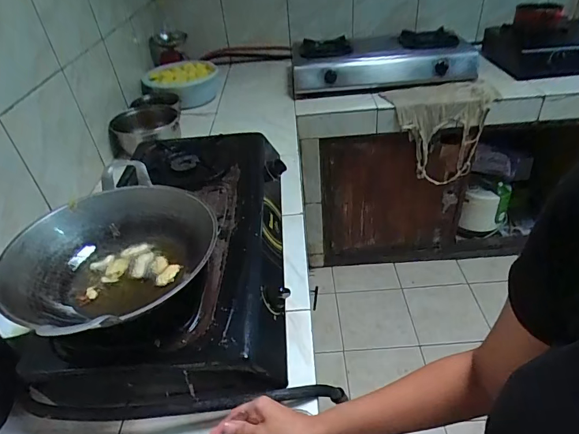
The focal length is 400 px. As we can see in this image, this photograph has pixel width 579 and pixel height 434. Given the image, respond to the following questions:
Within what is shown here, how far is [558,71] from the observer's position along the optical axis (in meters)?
1.45

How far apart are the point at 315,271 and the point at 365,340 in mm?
413

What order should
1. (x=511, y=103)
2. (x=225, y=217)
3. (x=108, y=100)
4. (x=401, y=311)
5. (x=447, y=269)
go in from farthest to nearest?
1. (x=447, y=269)
2. (x=401, y=311)
3. (x=511, y=103)
4. (x=108, y=100)
5. (x=225, y=217)

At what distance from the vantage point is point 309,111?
1.44 m

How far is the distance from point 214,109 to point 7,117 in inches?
28.18

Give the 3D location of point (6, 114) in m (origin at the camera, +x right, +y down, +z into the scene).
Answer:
(-0.565, -0.204, 0.810)

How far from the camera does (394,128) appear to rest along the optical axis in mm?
1457

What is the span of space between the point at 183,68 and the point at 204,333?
47.24 inches

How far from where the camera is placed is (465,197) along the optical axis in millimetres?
1758

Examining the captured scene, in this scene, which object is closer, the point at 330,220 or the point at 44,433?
the point at 44,433

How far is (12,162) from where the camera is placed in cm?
81.8

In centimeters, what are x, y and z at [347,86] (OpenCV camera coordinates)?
(22.2, -49.3, 151.2)

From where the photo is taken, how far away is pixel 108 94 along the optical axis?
4.018 feet

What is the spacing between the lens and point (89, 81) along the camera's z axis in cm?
113.8

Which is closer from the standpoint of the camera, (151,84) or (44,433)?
(44,433)

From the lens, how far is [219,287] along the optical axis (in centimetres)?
63.8

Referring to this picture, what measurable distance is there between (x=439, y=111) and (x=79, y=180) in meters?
1.18

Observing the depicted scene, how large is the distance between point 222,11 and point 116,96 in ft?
1.94

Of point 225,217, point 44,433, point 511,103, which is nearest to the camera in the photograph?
point 44,433

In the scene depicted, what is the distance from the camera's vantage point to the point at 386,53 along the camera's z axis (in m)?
1.44

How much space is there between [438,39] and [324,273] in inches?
41.62

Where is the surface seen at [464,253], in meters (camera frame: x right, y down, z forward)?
(0.810, 0.168, 1.809)

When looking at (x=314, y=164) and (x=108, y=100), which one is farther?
(x=314, y=164)
